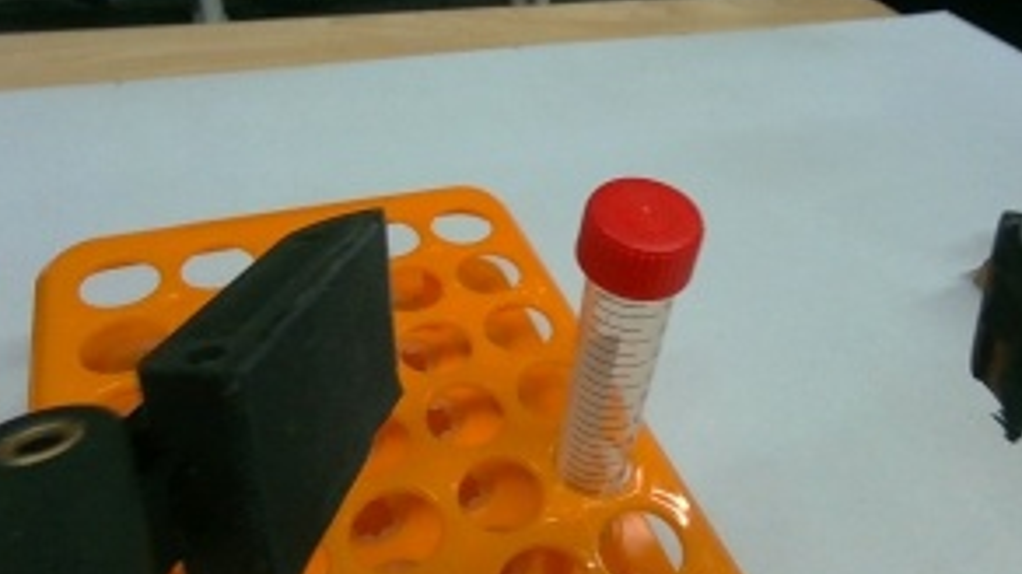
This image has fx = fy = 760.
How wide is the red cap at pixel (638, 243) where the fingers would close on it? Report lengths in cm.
Approx. 2 cm.
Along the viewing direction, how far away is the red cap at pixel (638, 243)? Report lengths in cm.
Approx. 12 cm.
